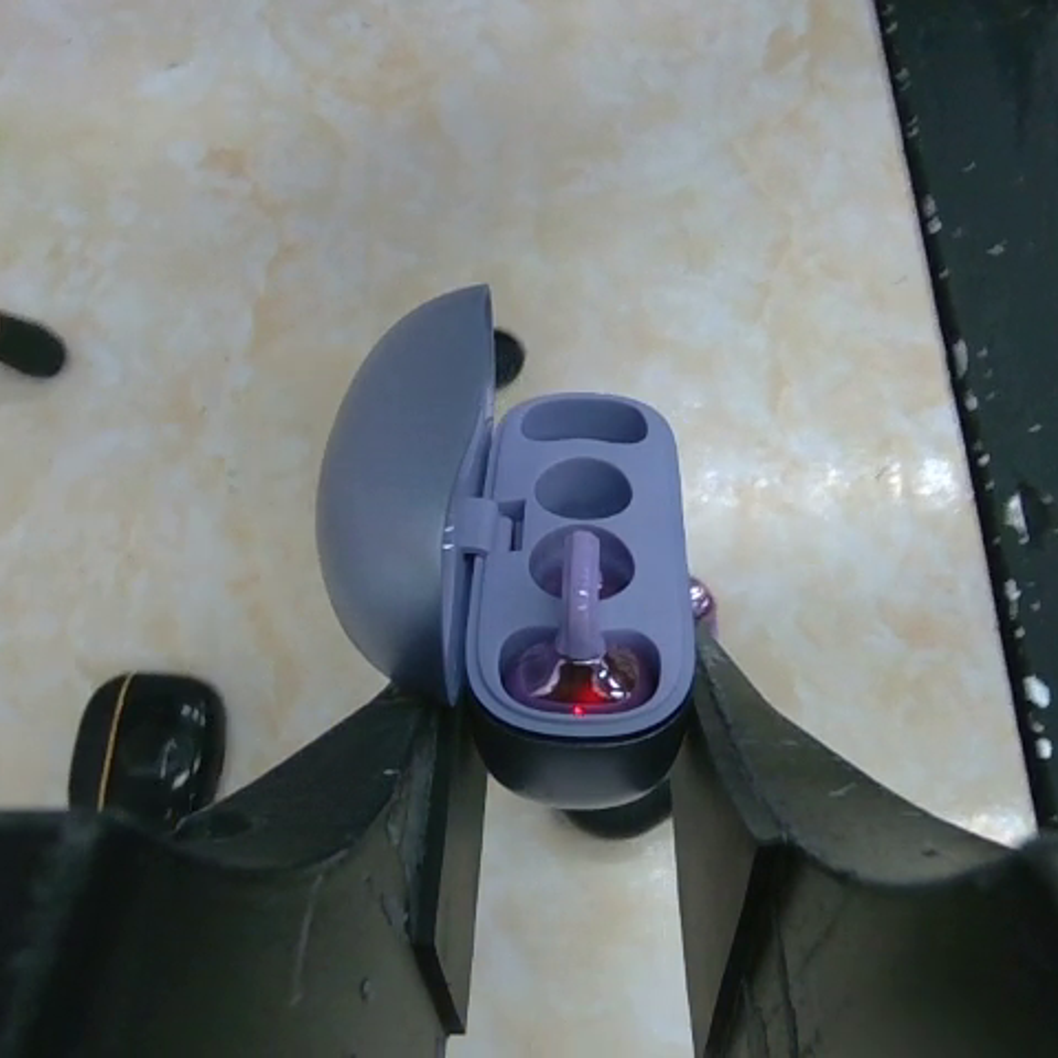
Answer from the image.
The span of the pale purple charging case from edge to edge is 54mm.
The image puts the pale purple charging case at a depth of 109mm.
